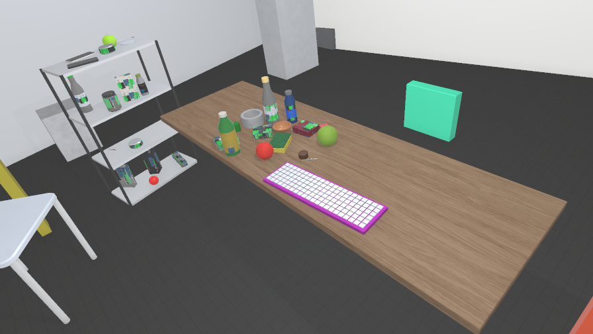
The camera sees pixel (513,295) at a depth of 147cm.
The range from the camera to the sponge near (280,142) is 142cm.
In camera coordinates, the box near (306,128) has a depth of 149cm.
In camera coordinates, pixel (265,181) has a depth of 126cm.
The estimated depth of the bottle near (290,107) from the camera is 155cm.
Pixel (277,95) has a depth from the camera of 187cm.
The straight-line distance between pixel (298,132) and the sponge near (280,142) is 12cm.
